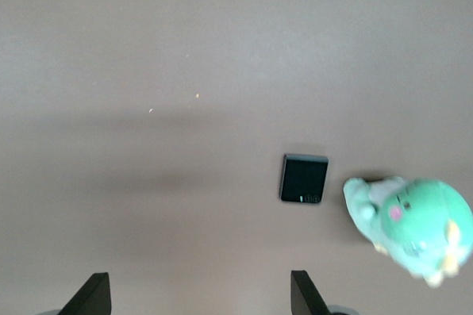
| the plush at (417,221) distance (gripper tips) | 0.328 m |
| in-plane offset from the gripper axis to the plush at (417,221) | 0.254 m to the right; 0.033 m down |
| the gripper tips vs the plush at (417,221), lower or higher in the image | lower |
